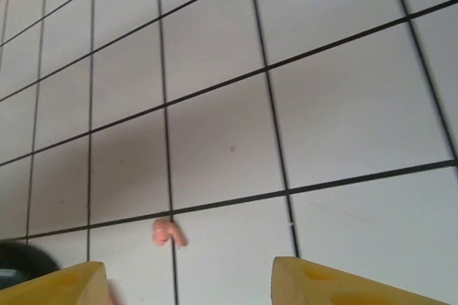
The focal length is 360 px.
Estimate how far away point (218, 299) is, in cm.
26.4
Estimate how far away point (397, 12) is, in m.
0.24
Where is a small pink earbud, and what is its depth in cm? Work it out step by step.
Pixel: (169, 231)
Edge pixels: (153, 231), (183, 233)
Size in the image = √((183 − 153)² + (233 − 231)²) = 30 px
True size ≈ 2.4 cm
Depth = focal length × true size / size in the image = 360 × 2.4 / 30 = 28.8 cm
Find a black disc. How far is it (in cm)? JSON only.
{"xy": [1, 268], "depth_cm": 14.8}
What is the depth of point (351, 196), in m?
0.23
